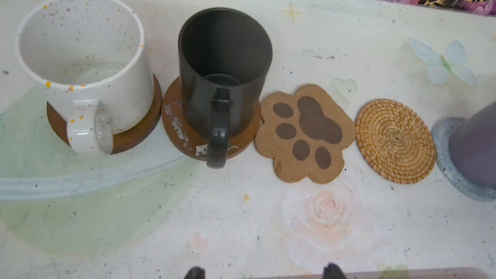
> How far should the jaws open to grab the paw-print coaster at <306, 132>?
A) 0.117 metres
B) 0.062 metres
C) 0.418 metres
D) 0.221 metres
A
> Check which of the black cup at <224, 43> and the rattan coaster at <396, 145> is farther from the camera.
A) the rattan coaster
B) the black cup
A
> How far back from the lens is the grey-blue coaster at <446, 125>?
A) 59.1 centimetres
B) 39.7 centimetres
B
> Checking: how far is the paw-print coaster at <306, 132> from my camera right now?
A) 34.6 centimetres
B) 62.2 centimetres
A
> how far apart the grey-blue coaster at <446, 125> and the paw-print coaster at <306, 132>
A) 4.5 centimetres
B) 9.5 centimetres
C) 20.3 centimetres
C
